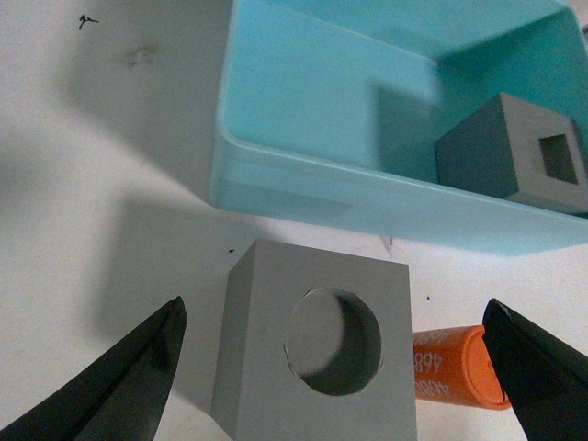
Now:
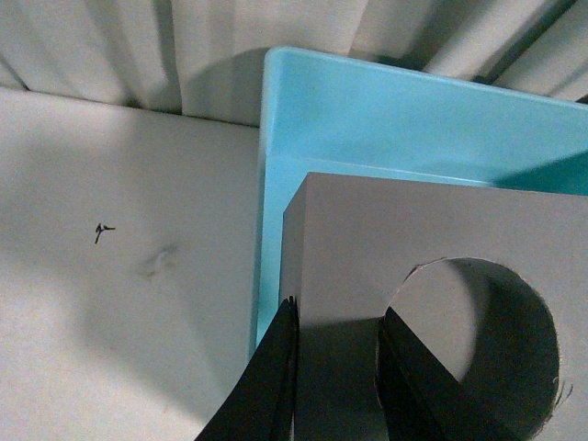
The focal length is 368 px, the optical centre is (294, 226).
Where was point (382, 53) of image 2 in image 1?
out of view
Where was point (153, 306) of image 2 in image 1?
[133, 88]
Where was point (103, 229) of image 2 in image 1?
[87, 19]
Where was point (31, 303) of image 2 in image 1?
[16, 62]
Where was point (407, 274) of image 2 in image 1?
moved
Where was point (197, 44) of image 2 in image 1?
out of view
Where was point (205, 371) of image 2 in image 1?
[177, 144]
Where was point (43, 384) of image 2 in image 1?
[29, 126]
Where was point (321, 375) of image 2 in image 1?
moved
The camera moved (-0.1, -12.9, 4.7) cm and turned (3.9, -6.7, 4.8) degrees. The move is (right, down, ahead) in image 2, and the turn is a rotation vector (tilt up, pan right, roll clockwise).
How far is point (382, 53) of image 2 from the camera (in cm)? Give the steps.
Match in image 1: out of view, so can't triangulate
Depth by eye ≈ 24.6 cm
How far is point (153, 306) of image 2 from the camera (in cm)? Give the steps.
Match in image 1: (133, 88)
Lens distortion: small
With the camera's turn undone = (133, 88) rotated by (-3.9, 6.7, -4.8) degrees = (176, 132)
Parallax in y = 132 - 306 = -174 px
Pixels from centre = 132 - 226 = -94 px
Depth = (focal length * move down - pixels from centre * move ahead) / parallax = (368 * (-12.9) - (-94) * 4.7) / (-174) = (-4747.2 - (-441.8)) / (-174) = -4305.4 / (-174) = 24.7 cm
